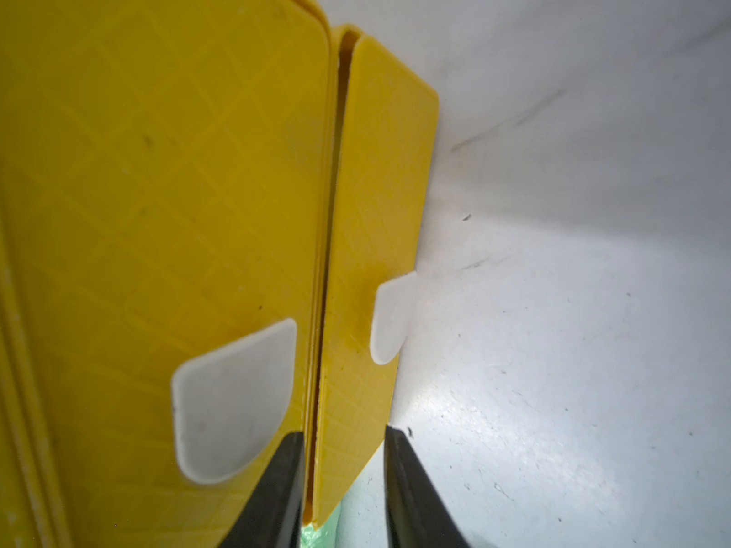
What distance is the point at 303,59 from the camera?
0.253 ft

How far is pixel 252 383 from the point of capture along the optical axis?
0.08 metres

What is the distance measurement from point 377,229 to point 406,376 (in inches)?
3.74

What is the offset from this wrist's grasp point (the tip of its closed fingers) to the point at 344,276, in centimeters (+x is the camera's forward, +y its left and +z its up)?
(1.6, 0.1, 5.0)

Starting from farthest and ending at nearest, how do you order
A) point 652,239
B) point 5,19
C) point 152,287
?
point 652,239 → point 152,287 → point 5,19

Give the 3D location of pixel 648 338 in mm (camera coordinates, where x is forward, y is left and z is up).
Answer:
(124, -106, -23)

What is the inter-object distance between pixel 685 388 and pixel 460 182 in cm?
11.1

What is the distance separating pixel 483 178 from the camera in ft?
0.47

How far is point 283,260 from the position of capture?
3.46 inches

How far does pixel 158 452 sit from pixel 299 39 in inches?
3.90

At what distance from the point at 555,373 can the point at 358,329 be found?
9.0cm

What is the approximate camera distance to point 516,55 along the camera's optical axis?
0.426 feet

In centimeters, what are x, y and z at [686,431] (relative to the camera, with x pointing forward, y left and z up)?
(12.3, -11.9, -5.5)

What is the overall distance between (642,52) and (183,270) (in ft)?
0.52

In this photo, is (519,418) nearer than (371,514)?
Yes

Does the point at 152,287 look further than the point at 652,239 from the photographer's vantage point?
No

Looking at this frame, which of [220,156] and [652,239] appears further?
[652,239]

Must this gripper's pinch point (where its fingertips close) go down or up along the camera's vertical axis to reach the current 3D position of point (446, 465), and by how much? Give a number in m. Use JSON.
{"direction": "down", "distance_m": 0.051}

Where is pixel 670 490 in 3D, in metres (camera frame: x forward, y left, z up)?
(0.129, -0.118, -0.079)

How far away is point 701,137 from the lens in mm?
109

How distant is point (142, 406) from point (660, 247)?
167 millimetres

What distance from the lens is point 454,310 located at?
0.529 feet

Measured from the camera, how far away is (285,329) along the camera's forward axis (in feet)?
0.28

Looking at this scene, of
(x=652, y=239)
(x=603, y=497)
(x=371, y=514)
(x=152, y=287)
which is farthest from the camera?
(x=371, y=514)

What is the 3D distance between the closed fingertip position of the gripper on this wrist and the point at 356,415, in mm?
54

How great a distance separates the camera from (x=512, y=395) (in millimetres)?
153

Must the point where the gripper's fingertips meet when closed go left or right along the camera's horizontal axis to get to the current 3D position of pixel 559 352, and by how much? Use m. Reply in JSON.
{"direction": "right", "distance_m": 0.090}
